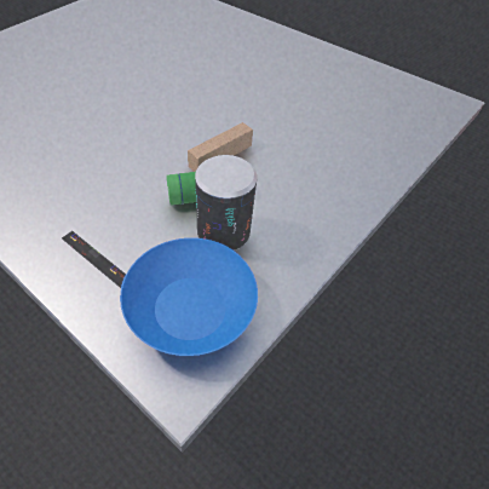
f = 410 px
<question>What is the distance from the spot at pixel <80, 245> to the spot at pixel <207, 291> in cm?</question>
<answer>18.8</answer>
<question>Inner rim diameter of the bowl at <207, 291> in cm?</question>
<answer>15.5</answer>
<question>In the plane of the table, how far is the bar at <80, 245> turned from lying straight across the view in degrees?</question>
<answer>38</answer>
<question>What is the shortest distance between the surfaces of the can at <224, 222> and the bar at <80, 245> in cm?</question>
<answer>10.6</answer>
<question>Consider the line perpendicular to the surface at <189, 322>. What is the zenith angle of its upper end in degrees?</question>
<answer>0</answer>
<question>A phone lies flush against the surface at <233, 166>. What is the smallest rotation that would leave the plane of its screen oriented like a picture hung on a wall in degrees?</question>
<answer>90</answer>
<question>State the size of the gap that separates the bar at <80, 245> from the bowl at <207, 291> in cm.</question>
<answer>2.6</answer>
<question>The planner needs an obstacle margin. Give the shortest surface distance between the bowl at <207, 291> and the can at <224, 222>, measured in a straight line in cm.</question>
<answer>1.3</answer>
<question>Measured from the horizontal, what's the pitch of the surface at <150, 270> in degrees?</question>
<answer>47</answer>
